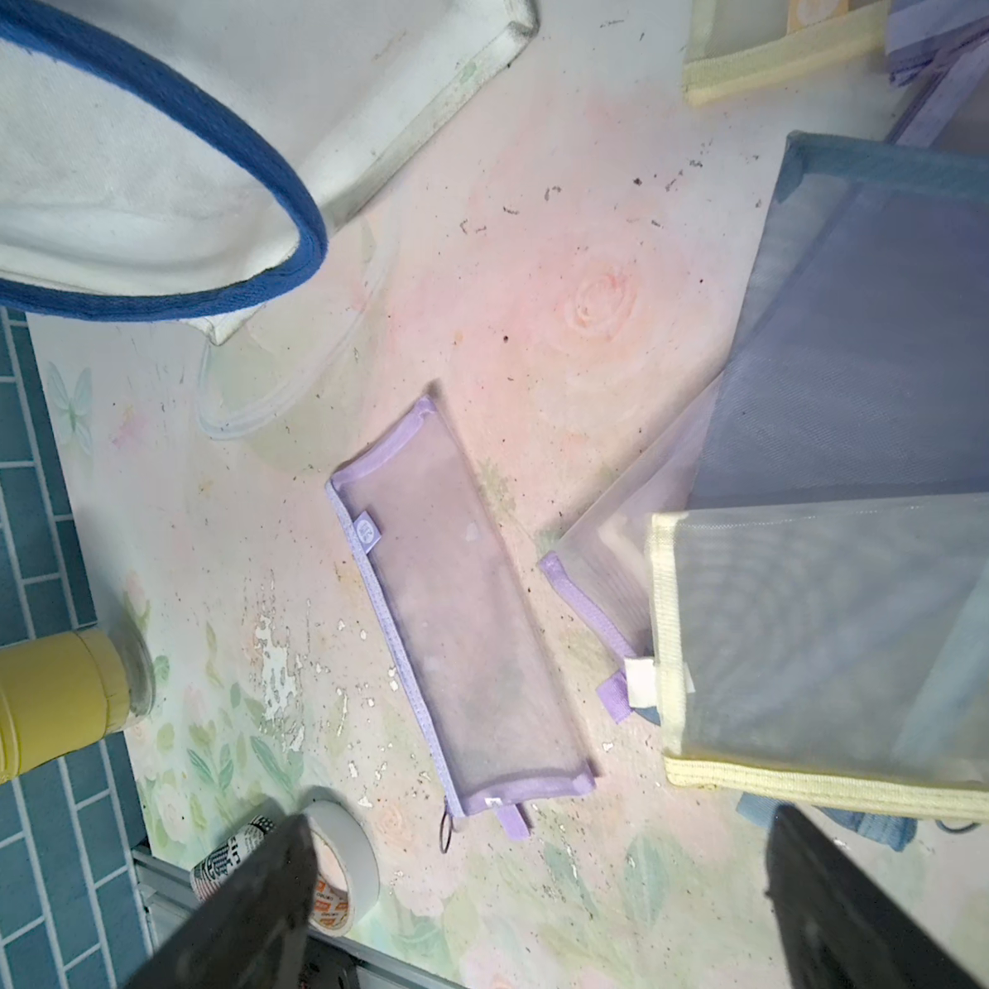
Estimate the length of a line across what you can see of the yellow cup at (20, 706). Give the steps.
True size ≈ 10.5 cm
Opposite edges: (5, 647), (36, 765)
Size in pixels = √((36 - 5)² + (765 - 647)²) = 122 px
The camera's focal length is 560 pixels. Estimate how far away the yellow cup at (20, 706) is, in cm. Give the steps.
Depth = focal length × true size / size in pixels = 560 × 10.5 / 122 = 48.2 cm
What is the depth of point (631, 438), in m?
0.279
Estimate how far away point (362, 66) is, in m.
0.261
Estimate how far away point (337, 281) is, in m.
0.367
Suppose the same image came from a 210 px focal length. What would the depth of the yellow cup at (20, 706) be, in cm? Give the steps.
Depth = focal length × true size / size in pixels = 210 × 10.5 / 122 = 18.1 cm
